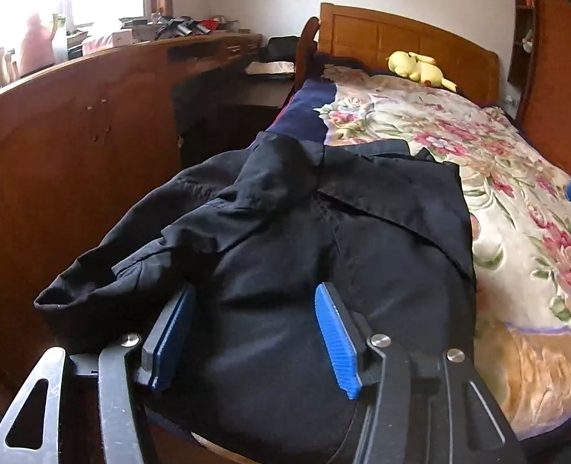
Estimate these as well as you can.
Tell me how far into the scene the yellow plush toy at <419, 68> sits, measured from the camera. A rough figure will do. 1270 mm
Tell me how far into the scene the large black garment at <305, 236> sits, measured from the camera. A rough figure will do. 145 mm
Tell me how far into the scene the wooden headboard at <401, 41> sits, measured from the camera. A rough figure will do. 1328 mm
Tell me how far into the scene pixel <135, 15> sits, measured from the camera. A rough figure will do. 891 mm
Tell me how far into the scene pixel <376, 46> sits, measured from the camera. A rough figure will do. 1383 mm
